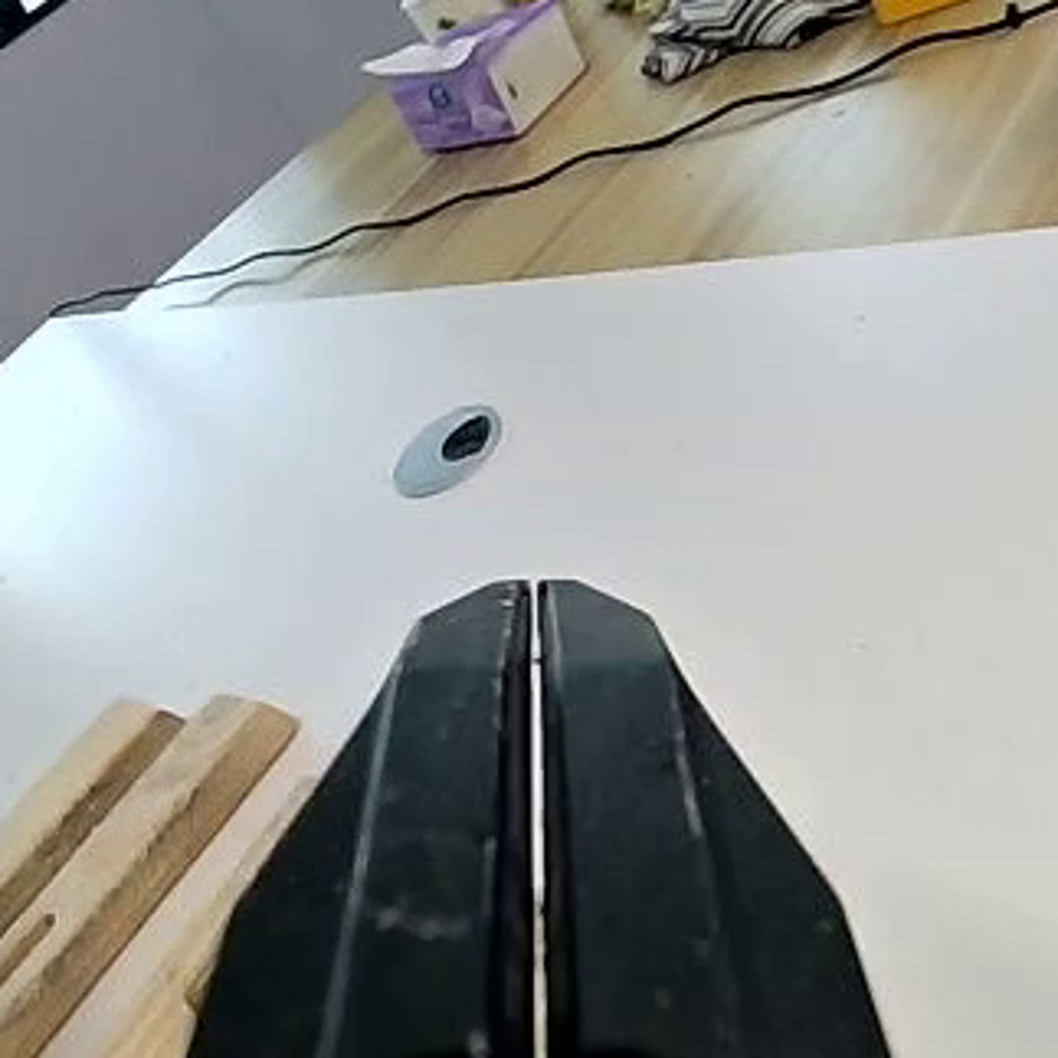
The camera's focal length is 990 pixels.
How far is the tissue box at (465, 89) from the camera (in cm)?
78.4
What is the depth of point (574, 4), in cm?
89.4
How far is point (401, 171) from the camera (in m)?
0.843
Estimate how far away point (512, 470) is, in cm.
43.3
